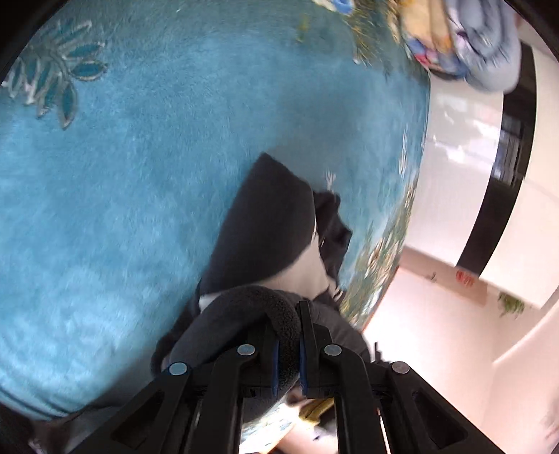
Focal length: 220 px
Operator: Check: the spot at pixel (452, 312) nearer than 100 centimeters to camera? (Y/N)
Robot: N
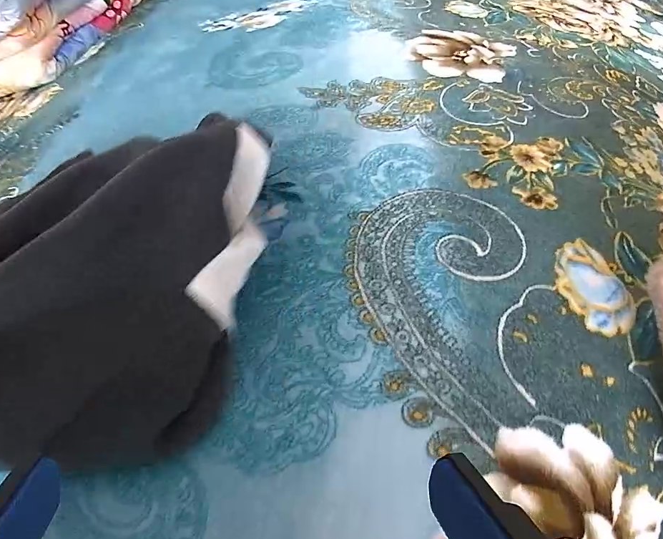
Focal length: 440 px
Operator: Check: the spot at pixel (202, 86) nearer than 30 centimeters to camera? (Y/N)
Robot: N
